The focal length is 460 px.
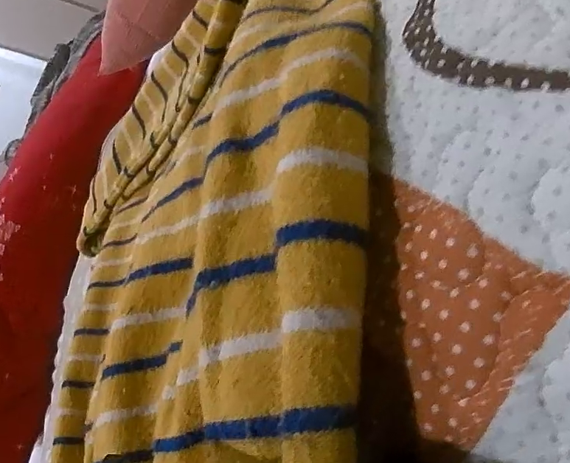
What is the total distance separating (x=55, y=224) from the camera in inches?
27.49

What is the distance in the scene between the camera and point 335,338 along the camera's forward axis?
0.10 metres

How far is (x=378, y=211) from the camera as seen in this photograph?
0.418 feet

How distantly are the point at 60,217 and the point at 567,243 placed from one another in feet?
2.49

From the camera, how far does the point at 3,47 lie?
7.162ft

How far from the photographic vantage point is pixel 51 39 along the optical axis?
2.22 metres

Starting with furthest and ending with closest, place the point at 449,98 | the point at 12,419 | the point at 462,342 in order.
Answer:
1. the point at 12,419
2. the point at 449,98
3. the point at 462,342

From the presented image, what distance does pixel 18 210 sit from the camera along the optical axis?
26.41 inches

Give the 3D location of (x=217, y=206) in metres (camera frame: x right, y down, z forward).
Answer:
(-0.021, -0.008, 0.144)

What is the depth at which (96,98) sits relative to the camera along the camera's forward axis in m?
0.85

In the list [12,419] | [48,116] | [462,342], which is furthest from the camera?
[48,116]

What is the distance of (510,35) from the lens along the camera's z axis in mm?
105

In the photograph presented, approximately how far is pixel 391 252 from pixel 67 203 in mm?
722

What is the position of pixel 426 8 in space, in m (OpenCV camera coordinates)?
(0.048, -0.080, 0.141)

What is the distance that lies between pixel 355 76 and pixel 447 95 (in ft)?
0.10

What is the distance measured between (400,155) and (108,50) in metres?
0.71

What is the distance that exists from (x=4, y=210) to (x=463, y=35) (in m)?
0.76

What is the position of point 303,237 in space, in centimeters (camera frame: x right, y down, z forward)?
(0.4, 0.1, 11.2)

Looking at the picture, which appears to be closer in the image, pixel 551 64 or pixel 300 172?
pixel 551 64

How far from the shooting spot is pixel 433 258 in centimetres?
10.6

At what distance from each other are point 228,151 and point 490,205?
0.09 m

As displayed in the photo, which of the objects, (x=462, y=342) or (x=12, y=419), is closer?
(x=462, y=342)

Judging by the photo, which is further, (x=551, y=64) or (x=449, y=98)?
(x=449, y=98)
